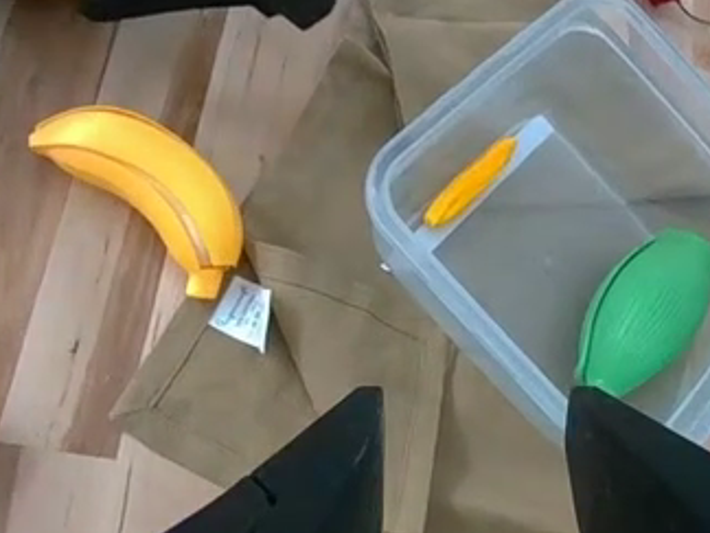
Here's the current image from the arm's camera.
**Question:** Quick one: depth of the spot at pixel (117, 7) (cm)?
**Answer:** 29.8

**Question:** The spot at pixel (66, 444) and the spot at pixel (268, 126): which one is nearer to the camera?
**Answer:** spot at pixel (66, 444)

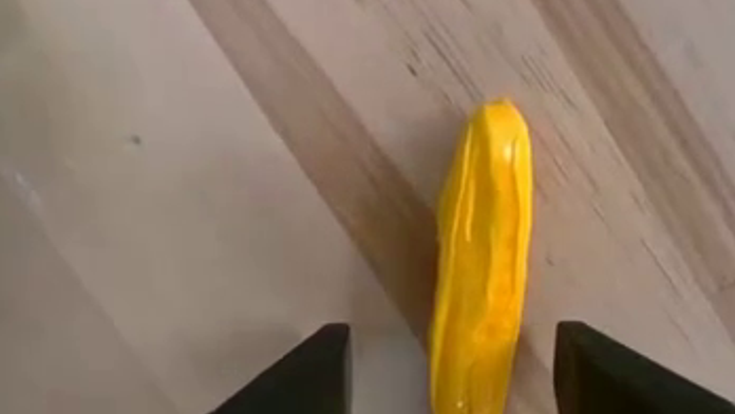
**Question:** Quick one: depth of the spot at pixel (628, 277) (cm)?
**Answer:** 11.0

